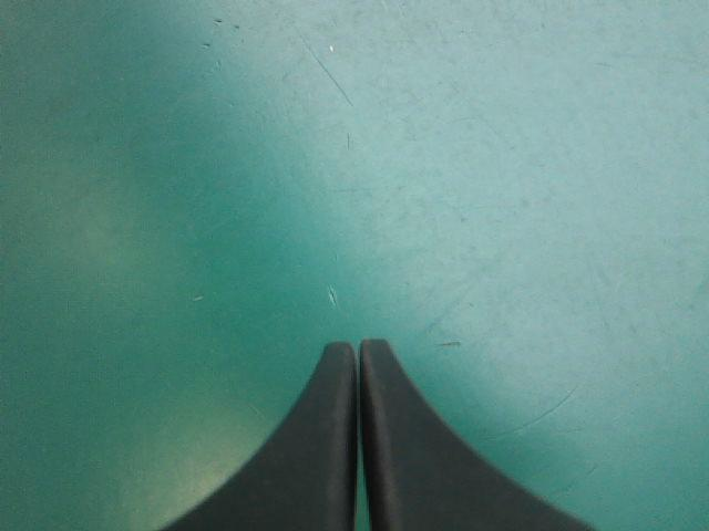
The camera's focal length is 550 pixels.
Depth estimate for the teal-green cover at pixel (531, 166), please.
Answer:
Approximately 8.9 inches.
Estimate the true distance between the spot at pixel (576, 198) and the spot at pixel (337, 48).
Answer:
Close to 4.9 inches.
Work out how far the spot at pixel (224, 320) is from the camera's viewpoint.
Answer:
That's 9.0 inches.
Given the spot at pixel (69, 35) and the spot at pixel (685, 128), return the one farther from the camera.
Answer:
The spot at pixel (69, 35).
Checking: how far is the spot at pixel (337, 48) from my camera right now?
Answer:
9.9 inches.
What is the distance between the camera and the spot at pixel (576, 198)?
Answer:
It's roughly 8.7 inches from the lens.
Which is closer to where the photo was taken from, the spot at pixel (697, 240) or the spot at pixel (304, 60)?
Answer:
the spot at pixel (697, 240)
